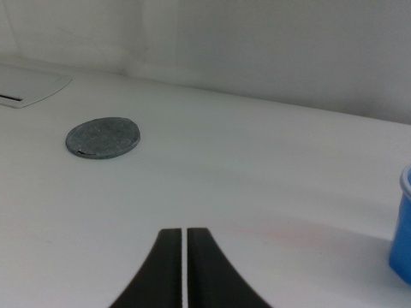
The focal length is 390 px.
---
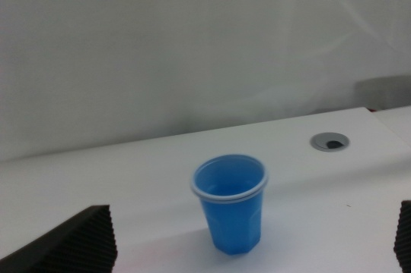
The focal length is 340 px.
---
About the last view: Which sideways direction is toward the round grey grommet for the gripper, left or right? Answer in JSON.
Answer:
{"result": "right"}
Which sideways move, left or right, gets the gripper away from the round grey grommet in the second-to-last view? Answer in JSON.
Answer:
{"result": "right"}
